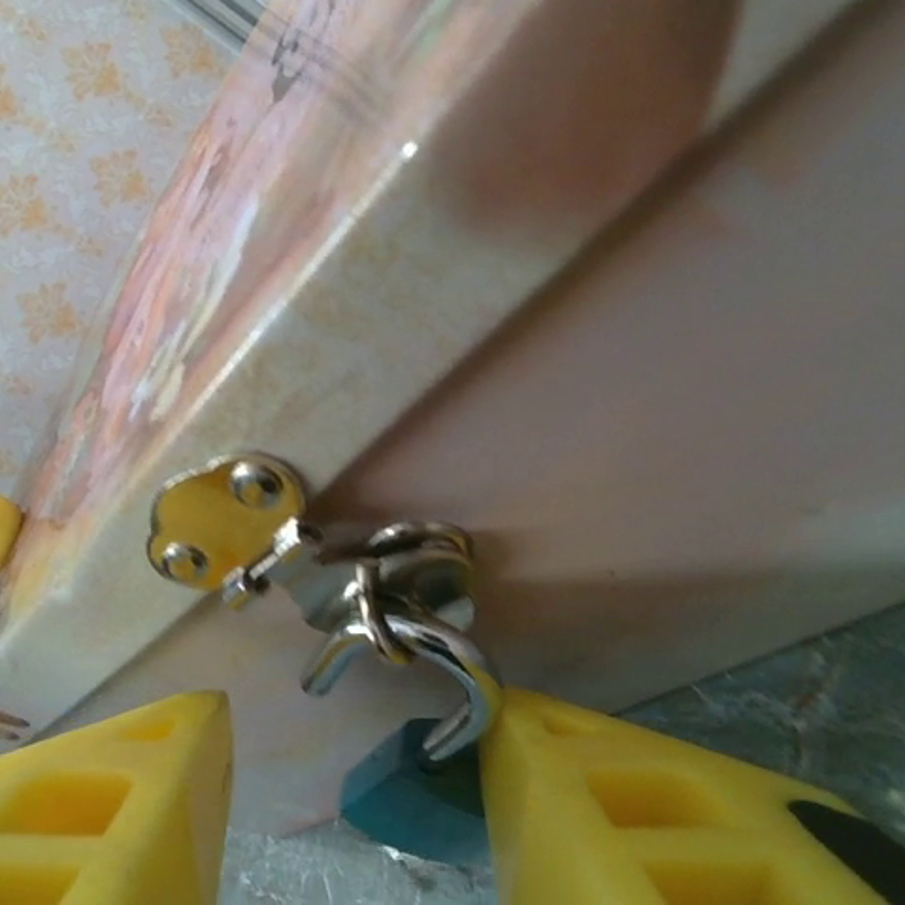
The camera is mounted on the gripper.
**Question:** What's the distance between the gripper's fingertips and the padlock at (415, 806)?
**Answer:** 0.021 metres.

